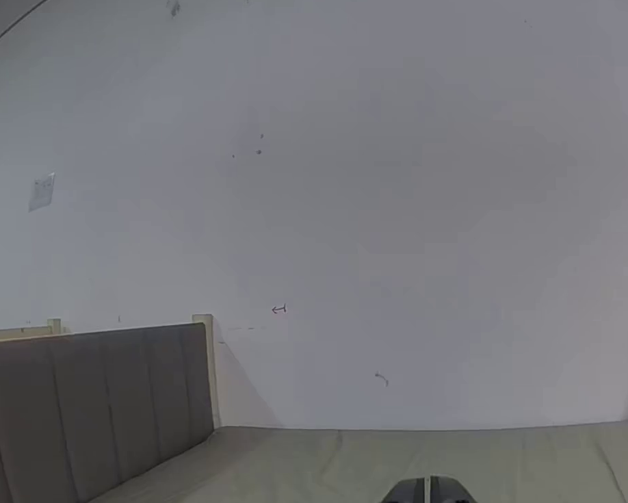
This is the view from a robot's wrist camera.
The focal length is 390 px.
Query: distance from camera to point (284, 134) in centimeters?
Result: 136.2 centimetres.
Query: Looking at this photo, would you say point (286, 323) is nearer to the camera than point (511, 397)? Yes or no?
Result: No.
Query: i need the depth for point (321, 319)
Give it in centimeters.
Result: 123.1 centimetres.
Query: How far back from the lens is point (361, 451) in centimeters?
Result: 93.2 centimetres.
Query: How far does point (352, 413) lie from the point of view of this shot in centimeters?
Result: 115.8 centimetres.
Query: please estimate depth for point (590, 147)
Give it in centimeters.
Result: 103.7 centimetres.
